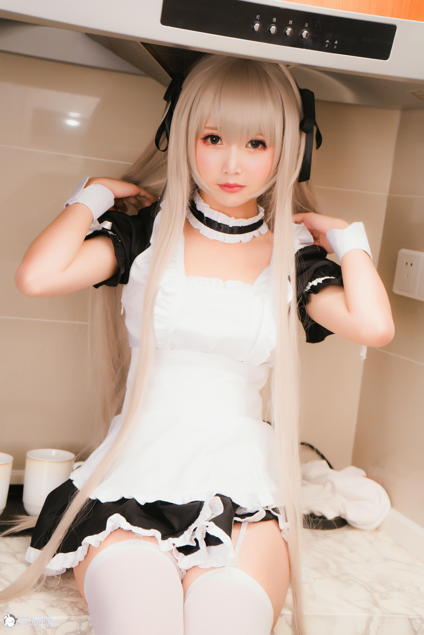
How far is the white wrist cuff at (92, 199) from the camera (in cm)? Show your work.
Edges: (73, 189), (105, 211)
Physical size ≈ 5.9 cm
Size in the image = √((105 − 73)² + (211 − 189)²) = 39 px
Focal length ≈ 1080 px
Depth = focal length × physical size / size in the image = 1080 × 5.9 / 39 = 163.4 cm
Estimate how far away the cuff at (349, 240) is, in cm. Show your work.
Edges: (361, 222), (371, 259)
Physical size ≈ 5.9 cm
Size in the image = √((371 − 361)² + (259 − 222)²) = 38 px
Depth = focal length × physical size / size in the image = 1080 × 5.9 / 38 = 167.7 cm
